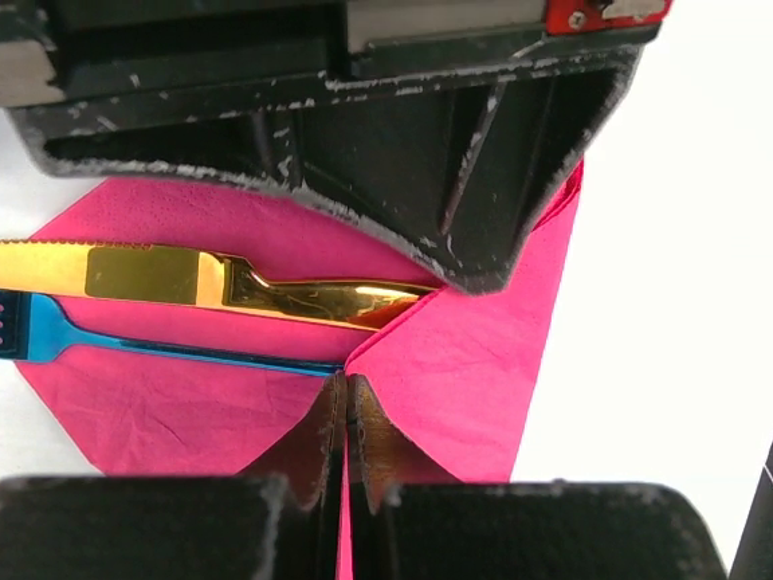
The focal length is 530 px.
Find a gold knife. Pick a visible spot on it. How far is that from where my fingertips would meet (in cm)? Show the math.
Where the fingertips would meet: at (345, 388), depth ~ 14.9 cm
Gold knife: at (110, 271), depth ~ 17.1 cm
Forward = object depth - fingertip depth = 17.1 - 14.9 = 2.2 cm
Right of the fingertips ~ -7.7 cm
Down from the fingertips ~ -3.6 cm
Straight-line distance = sqrt(forward**2 + right**2 + down**2) = sqrt(2.2**2 + (-7.7)**2 + (-3.6)**2) = 8.8 cm
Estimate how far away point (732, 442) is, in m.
0.195
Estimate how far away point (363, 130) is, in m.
0.104
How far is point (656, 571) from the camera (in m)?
0.031
